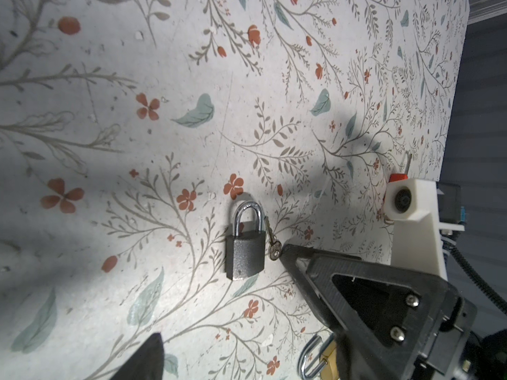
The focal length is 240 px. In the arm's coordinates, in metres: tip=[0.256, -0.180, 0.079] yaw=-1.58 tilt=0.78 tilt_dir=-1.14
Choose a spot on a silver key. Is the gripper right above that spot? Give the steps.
Silver key: pixel (275, 244)
Spot straight below the gripper: (173, 286)
Offset right in the picture ≈ 0.091 m
Offset up in the picture ≈ 0.007 m
Picture right, in the arm's axes = (cos(yaw), sin(yaw)) = (cos(-1.58), sin(-1.58)) = (-0.009, -1.000)
Picture up, in the arm's axes = (-sin(yaw), cos(yaw)) = (1.000, -0.009)
Move = offset right × picture right + offset up × picture up = 0.091 × (-0.009, -1.000) + 0.007 × (1.000, -0.009) = (0.006, -0.091) m
Target = tip + move = (0.256, -0.180) + (0.006, -0.091) = (0.262, -0.271) m
Distance to move = √(0.006² + (-0.091)²) = 0.091 m
Lined up (within 0.02 m)? 0.091 ≥ 0.02, so no
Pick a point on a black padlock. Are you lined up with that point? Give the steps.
Black padlock: pixel (244, 246)
Spot straight below the gripper: (173, 286)
Offset right in the picture ≈ 0.046 m
Offset up in the picture ≈ 0.017 m
Picture right, in the arm's axes = (cos(yaw), sin(yaw)) = (cos(-1.58), sin(-1.58)) = (-0.009, -1.000)
Picture up, in the arm's axes = (-sin(yaw), cos(yaw)) = (1.000, -0.009)
Move = offset right × picture right + offset up × picture up = 0.046 × (-0.009, -1.000) + 0.017 × (1.000, -0.009) = (0.017, -0.046) m
Target = tip + move = (0.256, -0.180) + (0.017, -0.046) = (0.273, -0.226) m
Distance to move = √(0.017² + (-0.046)²) = 0.049 m
Lined up (within 0.02 m)? 0.049 ≥ 0.02, so no
